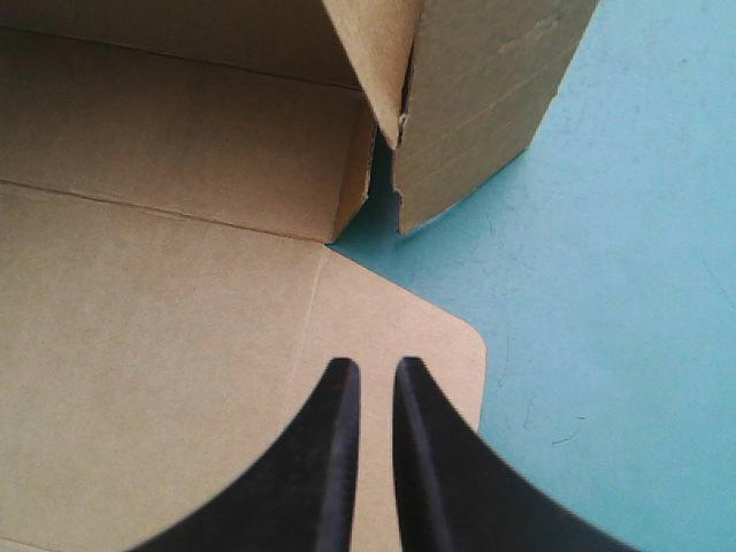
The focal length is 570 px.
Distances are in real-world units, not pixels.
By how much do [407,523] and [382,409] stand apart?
0.206 metres

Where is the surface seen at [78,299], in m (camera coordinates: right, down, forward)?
(-0.154, 0.027, 0.307)

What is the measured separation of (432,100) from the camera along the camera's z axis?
0.192 metres

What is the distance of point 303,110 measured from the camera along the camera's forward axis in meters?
0.335

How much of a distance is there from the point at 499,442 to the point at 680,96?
8.87 inches

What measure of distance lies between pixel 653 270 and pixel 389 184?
0.498 feet

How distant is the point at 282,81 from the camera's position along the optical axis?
0.340 m

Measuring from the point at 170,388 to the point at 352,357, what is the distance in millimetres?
95

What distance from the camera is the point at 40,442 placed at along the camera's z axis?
0.290 metres

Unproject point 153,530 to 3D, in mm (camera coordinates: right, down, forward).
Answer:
(-104, 137, 278)

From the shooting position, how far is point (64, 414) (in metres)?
0.293

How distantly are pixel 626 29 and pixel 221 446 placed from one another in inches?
13.18

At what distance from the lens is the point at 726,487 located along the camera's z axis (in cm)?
28.1

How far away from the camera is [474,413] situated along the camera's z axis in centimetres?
29.4

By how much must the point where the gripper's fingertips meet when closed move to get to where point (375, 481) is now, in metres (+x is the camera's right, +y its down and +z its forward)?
(0.003, 0.084, 0.164)

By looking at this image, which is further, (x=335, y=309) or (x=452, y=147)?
(x=335, y=309)

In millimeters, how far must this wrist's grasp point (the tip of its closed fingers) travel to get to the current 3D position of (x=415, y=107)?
104

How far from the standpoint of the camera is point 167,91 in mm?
337

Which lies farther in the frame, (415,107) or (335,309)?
(335,309)

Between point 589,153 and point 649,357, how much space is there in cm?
11.7

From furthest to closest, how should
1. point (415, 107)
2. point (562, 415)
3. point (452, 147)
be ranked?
point (562, 415) → point (452, 147) → point (415, 107)

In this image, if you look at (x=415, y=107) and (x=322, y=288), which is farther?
(x=322, y=288)

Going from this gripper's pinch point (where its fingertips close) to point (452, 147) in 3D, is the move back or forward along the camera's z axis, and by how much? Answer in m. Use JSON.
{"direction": "forward", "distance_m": 0.122}

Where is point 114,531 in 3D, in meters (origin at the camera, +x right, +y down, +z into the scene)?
(-0.123, 0.137, 0.278)

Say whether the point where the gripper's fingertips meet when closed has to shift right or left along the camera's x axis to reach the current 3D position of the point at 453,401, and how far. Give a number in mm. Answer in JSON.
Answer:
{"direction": "right", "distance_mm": 44}

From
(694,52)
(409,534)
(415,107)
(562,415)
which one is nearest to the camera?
(409,534)

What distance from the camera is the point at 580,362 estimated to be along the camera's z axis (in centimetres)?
29.9
